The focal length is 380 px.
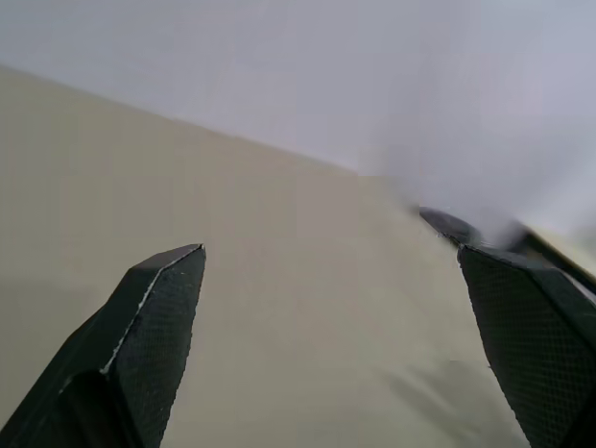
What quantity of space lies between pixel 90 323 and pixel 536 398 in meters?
0.08

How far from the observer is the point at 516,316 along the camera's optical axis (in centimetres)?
7.7

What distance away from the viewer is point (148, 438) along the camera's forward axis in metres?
0.07

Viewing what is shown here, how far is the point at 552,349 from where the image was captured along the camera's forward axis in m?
0.07

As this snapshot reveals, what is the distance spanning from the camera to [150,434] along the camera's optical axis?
0.07m

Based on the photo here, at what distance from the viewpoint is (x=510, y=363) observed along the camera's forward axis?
8.0 centimetres

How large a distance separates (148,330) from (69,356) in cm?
1.3

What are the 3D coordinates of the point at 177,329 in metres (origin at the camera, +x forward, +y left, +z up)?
(0.081, 0.026, -0.023)

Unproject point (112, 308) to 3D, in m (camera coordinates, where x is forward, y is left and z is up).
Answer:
(0.065, 0.032, -0.015)

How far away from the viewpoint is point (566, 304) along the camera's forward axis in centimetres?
6.7

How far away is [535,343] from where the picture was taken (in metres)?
0.07

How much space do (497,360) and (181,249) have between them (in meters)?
0.08

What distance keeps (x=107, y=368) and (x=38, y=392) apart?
1.0cm

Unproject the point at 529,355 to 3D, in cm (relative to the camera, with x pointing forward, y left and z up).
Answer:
(7.3, -4.5, -2.6)

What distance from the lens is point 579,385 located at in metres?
0.06

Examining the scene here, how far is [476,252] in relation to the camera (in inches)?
3.78
